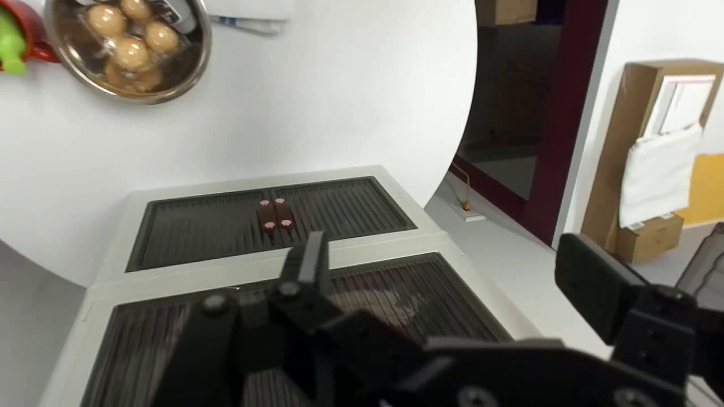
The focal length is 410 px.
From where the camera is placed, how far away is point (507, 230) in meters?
1.194

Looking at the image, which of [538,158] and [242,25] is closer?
[242,25]

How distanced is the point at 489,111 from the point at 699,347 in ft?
5.493

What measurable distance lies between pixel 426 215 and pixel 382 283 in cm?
18.3

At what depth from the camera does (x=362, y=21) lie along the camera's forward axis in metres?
0.692

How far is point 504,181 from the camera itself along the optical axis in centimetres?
137.4

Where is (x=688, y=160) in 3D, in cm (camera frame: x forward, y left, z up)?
(91.8, -71.7, 9.9)

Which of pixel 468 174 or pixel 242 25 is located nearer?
pixel 242 25

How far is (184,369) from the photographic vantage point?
85mm

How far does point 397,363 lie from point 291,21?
2.200ft

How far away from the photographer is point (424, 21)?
0.725 meters

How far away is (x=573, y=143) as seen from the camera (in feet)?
3.322

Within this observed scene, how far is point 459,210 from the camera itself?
1302mm

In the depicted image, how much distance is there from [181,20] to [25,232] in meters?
0.433

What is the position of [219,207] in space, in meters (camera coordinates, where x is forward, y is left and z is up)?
(0.653, 0.226, -0.004)

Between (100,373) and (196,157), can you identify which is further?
(196,157)

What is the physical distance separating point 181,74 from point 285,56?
6.46 inches

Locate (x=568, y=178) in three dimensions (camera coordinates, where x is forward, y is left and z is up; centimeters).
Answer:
(103.2, -51.0, 6.6)

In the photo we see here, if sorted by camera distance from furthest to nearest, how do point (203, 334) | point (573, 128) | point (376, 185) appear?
point (573, 128) > point (376, 185) > point (203, 334)

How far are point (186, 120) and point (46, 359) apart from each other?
19.62 inches

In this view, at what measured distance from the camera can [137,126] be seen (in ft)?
2.156

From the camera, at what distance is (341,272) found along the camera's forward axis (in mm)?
506

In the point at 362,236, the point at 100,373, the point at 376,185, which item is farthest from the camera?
the point at 376,185
